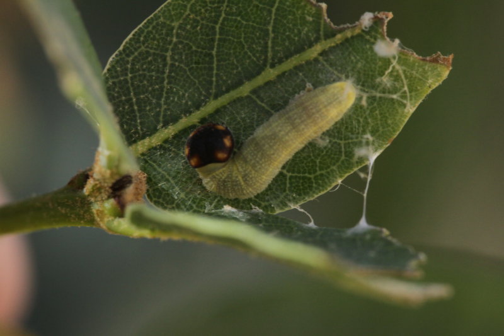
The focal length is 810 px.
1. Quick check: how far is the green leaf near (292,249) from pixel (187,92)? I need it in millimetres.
around 23 mm
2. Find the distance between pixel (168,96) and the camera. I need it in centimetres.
around 6.6 cm
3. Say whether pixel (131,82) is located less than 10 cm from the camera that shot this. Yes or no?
yes
